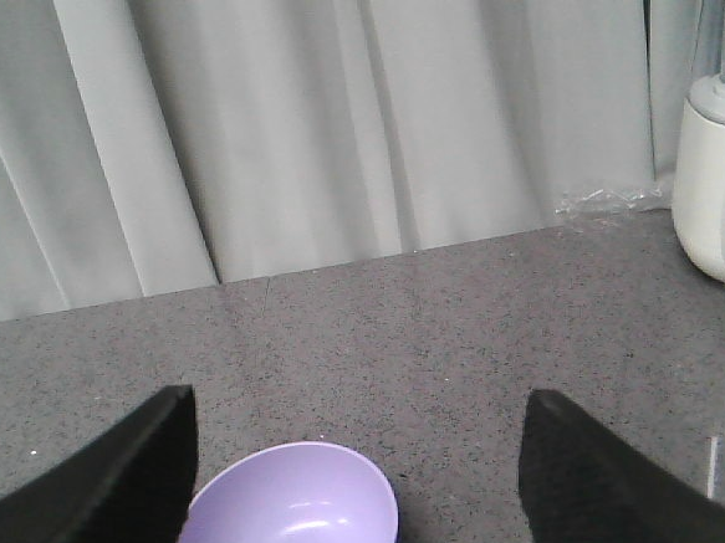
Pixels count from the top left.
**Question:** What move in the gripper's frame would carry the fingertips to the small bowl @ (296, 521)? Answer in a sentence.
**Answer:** Using the gripper's own axes, the move from the fingertips to the small bowl @ (296, 521) is 0.041m left, 0.224m down and 0.223m forward.

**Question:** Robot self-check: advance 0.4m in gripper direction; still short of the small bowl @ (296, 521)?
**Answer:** No.

